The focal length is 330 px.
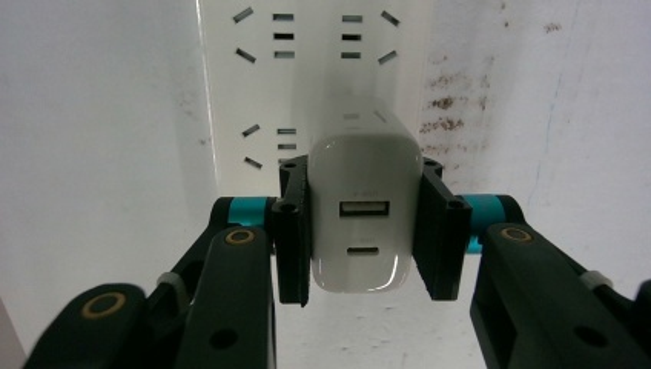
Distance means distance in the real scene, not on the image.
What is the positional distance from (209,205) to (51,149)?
77 mm

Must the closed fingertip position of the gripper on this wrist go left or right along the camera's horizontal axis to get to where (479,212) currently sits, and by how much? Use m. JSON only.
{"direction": "right", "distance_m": 0.032}

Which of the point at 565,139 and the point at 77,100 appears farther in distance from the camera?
the point at 565,139

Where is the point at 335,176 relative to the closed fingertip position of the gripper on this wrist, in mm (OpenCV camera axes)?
(-6, -9, -22)

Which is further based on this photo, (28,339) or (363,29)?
(28,339)

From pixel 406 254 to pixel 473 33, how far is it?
11.5 cm

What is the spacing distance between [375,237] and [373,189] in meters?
0.015

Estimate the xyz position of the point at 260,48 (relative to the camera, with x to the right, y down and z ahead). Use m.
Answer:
(-0.024, -0.050, 0.124)

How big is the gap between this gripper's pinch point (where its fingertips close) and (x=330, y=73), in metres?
0.053

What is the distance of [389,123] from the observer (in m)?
0.093

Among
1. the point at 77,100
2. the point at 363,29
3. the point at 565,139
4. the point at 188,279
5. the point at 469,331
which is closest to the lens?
the point at 188,279

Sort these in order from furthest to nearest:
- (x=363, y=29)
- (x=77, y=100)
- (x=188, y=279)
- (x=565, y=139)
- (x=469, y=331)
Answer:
1. (x=469, y=331)
2. (x=565, y=139)
3. (x=77, y=100)
4. (x=363, y=29)
5. (x=188, y=279)

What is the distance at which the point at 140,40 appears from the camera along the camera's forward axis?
0.144 metres

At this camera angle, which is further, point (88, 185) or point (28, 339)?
point (28, 339)

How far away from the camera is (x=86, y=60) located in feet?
0.476

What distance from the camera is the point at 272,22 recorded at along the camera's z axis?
12.1cm

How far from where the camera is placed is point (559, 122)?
17.5 cm

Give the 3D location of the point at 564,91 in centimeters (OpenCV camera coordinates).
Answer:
(12.2, -4.7, 16.9)

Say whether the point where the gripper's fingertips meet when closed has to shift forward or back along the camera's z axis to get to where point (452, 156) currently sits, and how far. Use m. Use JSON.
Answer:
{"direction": "forward", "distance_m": 0.065}

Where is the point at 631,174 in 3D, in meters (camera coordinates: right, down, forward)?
(0.177, -0.006, 0.191)

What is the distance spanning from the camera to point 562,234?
0.203 metres

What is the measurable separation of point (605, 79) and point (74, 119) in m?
0.261

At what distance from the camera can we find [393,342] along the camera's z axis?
0.736 ft

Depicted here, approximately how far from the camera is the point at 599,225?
7.97 inches

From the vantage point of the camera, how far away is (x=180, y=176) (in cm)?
16.8

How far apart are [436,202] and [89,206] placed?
0.172 meters

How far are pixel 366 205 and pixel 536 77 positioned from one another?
0.132m
